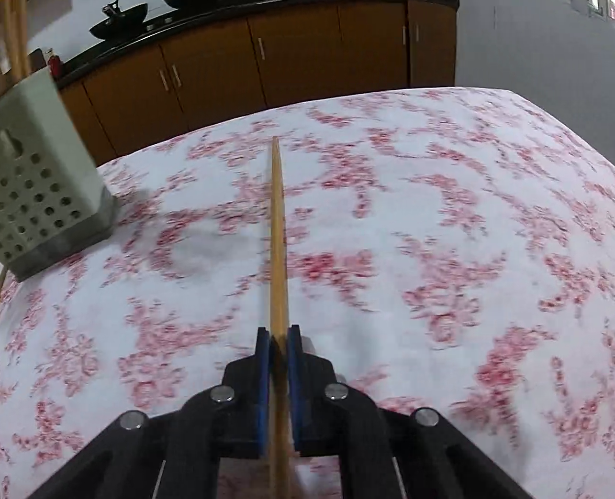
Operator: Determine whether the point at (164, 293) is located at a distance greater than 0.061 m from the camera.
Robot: yes
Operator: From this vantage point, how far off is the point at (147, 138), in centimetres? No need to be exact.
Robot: 113 cm
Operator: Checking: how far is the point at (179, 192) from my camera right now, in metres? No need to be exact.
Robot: 0.22 m
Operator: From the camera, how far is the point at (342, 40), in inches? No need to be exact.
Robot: 43 in
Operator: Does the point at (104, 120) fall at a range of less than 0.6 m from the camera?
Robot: no
